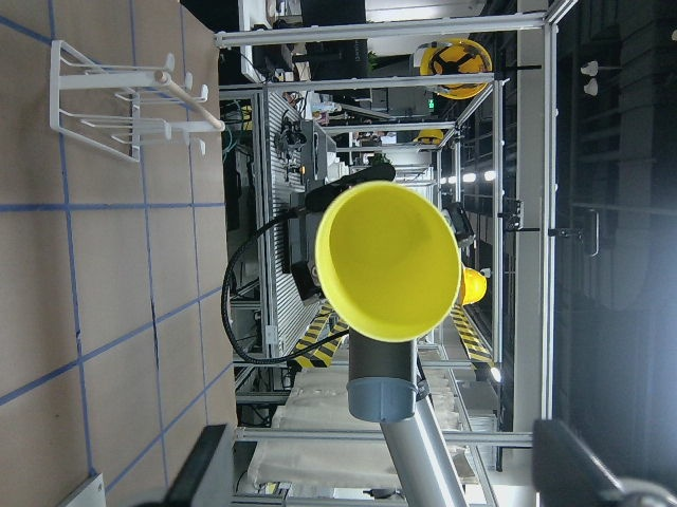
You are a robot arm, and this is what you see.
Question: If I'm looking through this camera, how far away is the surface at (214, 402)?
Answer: 1.328 meters

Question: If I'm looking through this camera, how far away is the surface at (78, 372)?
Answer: 0.756 meters

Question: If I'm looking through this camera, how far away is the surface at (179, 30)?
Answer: 1.138 meters

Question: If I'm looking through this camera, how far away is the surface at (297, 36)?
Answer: 1.331 meters

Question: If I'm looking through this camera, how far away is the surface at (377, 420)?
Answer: 0.516 meters

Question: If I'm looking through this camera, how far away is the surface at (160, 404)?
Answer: 1.021 meters

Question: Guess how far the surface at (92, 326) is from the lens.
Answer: 0.794 meters

